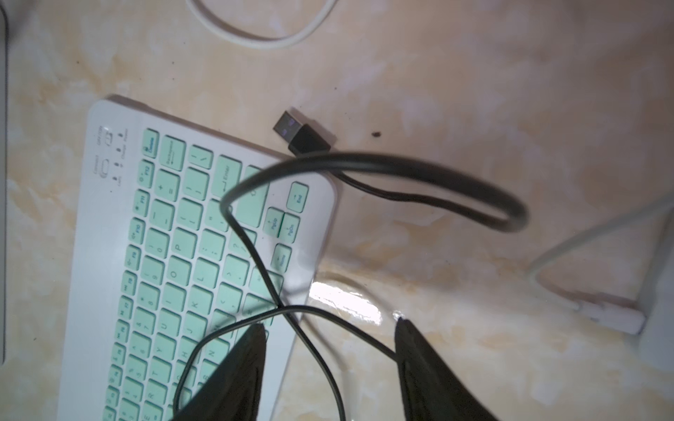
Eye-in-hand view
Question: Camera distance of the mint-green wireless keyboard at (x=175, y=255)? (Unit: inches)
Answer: The mint-green wireless keyboard at (x=175, y=255) sits about 5.6 in away.

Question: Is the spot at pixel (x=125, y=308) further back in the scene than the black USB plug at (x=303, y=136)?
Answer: Yes

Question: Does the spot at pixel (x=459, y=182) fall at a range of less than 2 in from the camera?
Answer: No

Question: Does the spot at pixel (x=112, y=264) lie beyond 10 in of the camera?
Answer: No

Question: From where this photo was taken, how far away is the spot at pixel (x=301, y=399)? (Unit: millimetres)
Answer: 150 mm or so.

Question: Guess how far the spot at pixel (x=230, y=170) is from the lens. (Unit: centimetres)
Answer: Looks like 12.8 cm.

